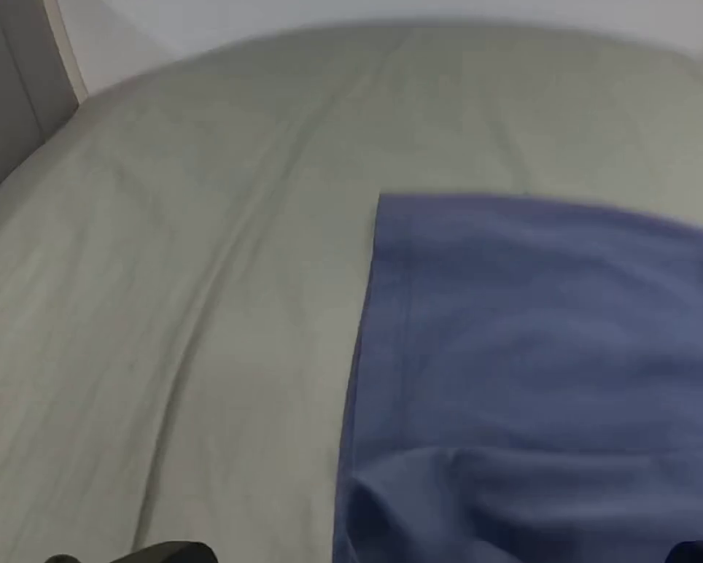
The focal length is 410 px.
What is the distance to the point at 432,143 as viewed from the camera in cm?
30.3

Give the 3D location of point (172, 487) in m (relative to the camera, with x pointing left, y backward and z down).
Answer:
(0.078, -0.149, 0.080)

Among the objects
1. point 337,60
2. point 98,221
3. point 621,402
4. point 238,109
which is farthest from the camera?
point 337,60

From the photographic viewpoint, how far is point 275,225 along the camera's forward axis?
255 millimetres

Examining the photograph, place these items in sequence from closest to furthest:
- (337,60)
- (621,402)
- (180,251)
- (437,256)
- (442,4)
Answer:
1. (621,402)
2. (437,256)
3. (180,251)
4. (337,60)
5. (442,4)

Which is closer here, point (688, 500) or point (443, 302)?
point (688, 500)

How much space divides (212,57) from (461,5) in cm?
46.7

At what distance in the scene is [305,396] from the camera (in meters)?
0.17

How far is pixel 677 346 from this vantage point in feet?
0.50

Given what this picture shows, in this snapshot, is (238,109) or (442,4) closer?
(238,109)

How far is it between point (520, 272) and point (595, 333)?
5.0 cm

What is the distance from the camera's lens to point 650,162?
0.27 meters

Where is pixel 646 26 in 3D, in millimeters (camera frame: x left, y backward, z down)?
(-573, -633, -587)

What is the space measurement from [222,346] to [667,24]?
102.2cm

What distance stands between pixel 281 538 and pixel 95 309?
0.19m

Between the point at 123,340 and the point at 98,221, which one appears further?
the point at 98,221

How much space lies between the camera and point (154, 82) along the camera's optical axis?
25.84 inches

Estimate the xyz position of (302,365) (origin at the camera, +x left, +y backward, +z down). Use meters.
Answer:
(0.022, -0.179, 0.036)

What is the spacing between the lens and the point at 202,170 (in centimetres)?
33.1

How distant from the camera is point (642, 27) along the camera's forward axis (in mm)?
637

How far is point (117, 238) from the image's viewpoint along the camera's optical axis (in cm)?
28.6

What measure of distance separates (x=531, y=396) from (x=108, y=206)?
1.171 ft

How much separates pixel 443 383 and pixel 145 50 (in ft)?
3.09
